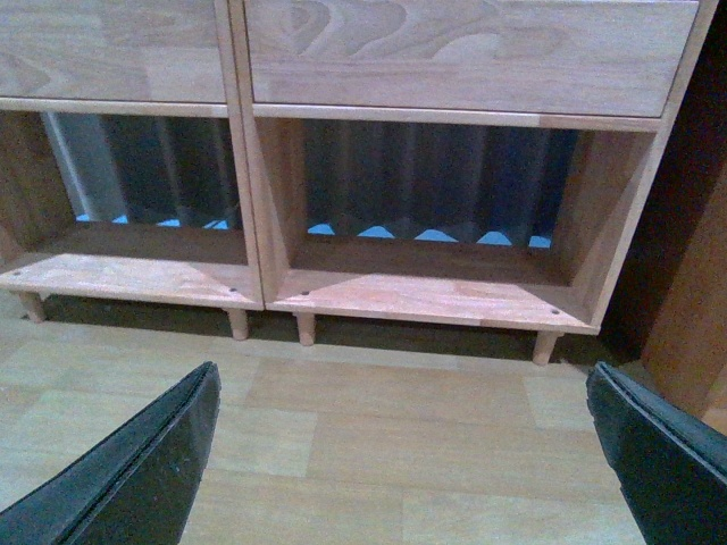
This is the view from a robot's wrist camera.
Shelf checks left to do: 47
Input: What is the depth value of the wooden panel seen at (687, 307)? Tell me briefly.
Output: 74.3 centimetres, roughly.
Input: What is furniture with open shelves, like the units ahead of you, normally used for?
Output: It is normally used for storing or displaying things.
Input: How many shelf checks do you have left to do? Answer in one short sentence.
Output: I have 47 shelf checks left to do.
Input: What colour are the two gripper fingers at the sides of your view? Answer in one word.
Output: Black
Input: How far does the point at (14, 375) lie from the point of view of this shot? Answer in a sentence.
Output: That's 85.7 centimetres.
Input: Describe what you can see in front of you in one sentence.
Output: Two light wooden units with open lower shelves and short legs stand side by side on a wood-look floor, with dark, curtain-like material behind them.
